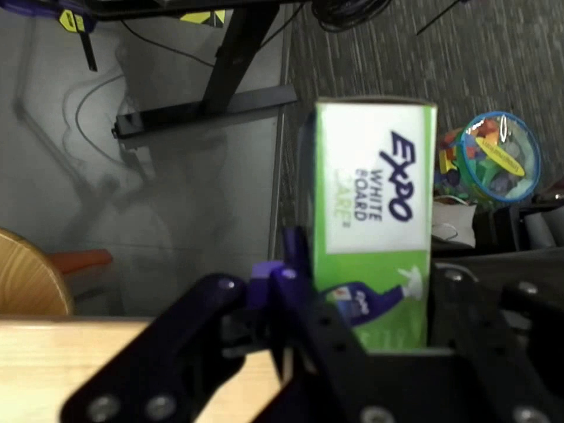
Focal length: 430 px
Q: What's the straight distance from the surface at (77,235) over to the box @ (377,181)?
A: 135.6 centimeters.
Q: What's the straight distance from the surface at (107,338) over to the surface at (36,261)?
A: 37.8 centimeters.
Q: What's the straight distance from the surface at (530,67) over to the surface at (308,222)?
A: 225.8 centimeters.
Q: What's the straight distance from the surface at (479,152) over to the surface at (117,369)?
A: 152.2 centimeters.
